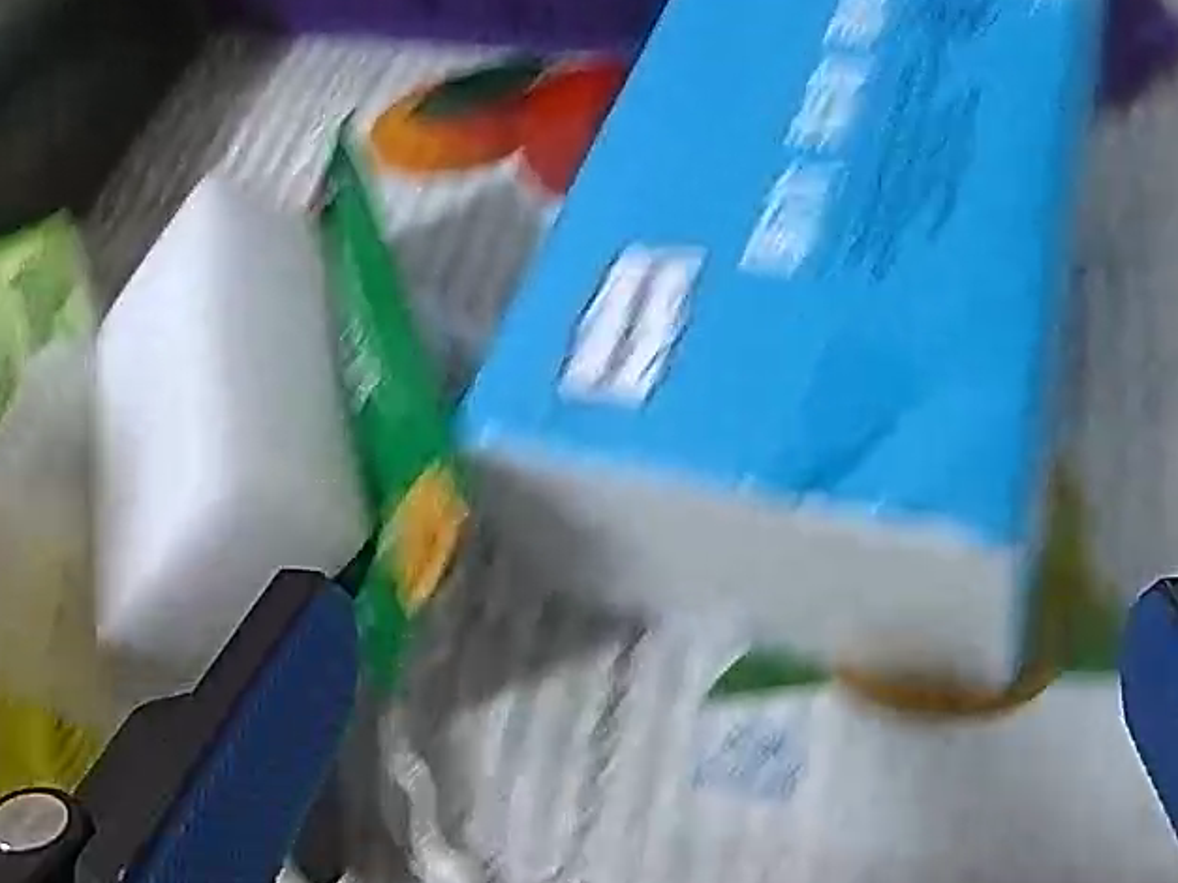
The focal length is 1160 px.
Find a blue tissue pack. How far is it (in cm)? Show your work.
Pixel: (812, 226)
Opposite edges: (541, 243), (1069, 301)
Apparent size = sqrt((1069 - 541)**2 + (301 - 243)**2) = 531 px
Real size ~ 8.8 cm
Depth = focal length * real size / apparent size = 1160 * 8.8 / 531 = 19.2 cm
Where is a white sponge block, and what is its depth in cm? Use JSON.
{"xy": [220, 433], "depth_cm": 17.3}
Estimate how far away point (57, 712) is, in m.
0.172
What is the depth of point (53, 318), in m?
0.240
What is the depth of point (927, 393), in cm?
16.7
